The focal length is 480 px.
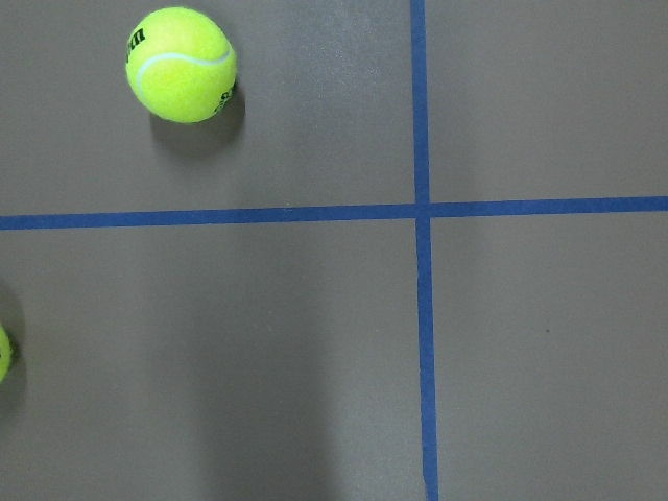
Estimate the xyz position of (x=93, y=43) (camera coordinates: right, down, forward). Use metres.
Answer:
(-0.175, -0.149, 0.348)

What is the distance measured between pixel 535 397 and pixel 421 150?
0.186 metres

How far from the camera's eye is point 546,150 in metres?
0.333

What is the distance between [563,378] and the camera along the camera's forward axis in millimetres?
328

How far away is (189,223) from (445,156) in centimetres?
18.6

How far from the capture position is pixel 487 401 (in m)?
0.329

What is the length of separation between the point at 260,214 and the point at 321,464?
179mm

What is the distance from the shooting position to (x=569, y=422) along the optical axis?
0.326 meters

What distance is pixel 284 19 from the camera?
1.124ft

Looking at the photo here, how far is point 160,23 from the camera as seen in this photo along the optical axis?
0.929 feet

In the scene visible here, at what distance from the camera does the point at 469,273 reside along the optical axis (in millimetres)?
332

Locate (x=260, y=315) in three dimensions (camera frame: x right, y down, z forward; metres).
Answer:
(-0.052, 0.047, 0.337)

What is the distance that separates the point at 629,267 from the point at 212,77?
301 mm

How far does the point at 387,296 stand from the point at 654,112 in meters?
0.224

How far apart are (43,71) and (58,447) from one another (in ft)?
0.888

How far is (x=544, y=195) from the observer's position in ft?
1.089

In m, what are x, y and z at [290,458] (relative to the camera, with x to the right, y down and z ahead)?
(-0.030, 0.146, 0.334)

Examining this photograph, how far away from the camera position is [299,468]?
1.095ft
